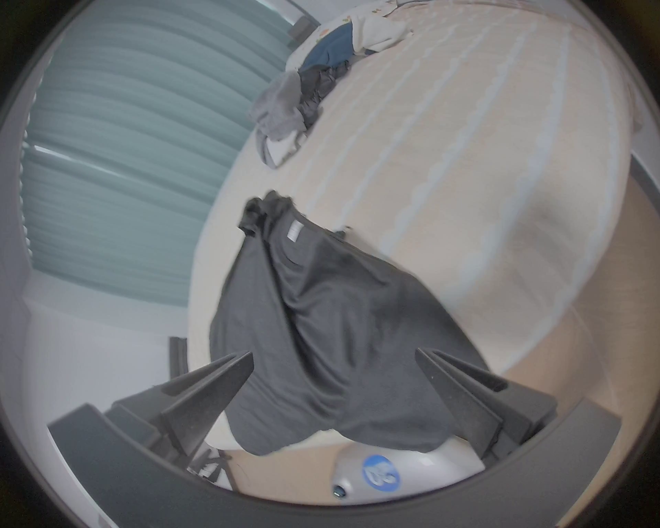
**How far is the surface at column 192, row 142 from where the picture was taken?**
around 100.8 cm

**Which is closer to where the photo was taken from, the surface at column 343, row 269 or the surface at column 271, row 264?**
the surface at column 343, row 269

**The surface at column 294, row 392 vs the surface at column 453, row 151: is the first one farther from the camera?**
yes

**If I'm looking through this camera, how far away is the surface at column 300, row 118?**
around 31.0 cm

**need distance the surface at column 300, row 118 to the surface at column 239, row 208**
around 36.5 cm

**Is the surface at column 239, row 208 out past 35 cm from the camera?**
yes

